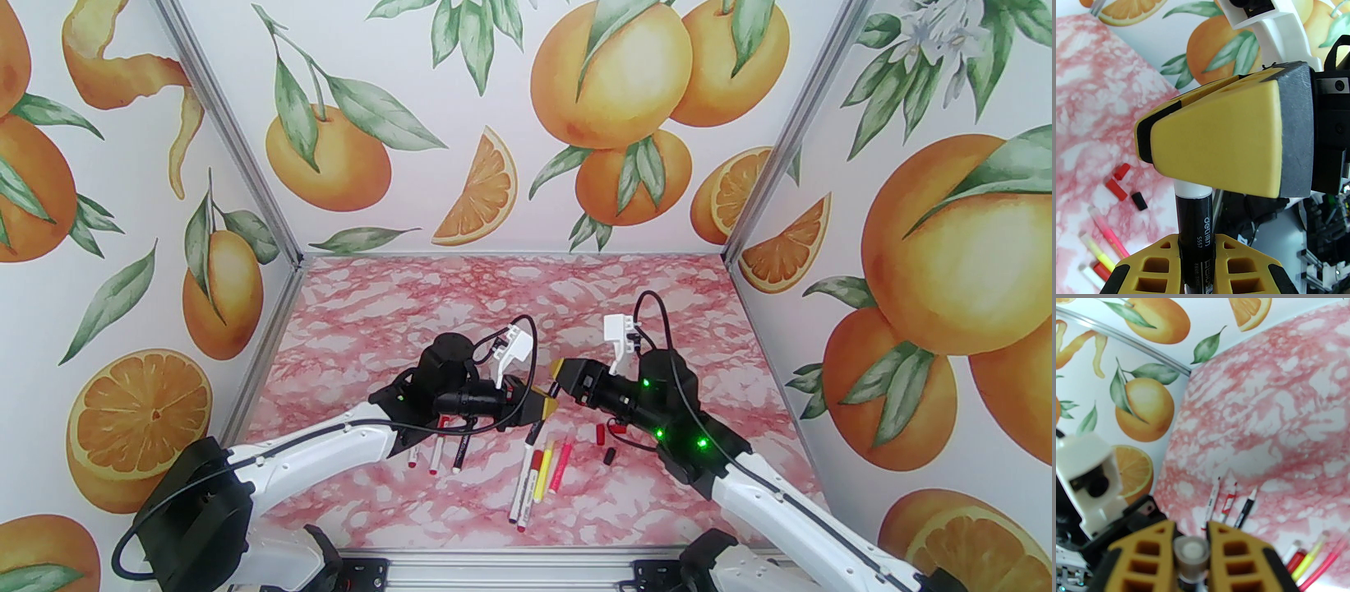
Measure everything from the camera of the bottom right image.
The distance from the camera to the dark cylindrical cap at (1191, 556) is 6.4 cm.
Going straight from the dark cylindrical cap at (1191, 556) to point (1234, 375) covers 53.9 cm.
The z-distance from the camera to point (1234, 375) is 53.4 cm.
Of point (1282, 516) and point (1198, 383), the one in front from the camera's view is point (1282, 516).
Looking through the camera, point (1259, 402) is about 41.9 cm away.
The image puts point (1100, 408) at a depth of 66.4 cm.
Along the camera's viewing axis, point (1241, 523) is 33.7 cm out.
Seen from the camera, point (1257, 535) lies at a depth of 30.7 cm.
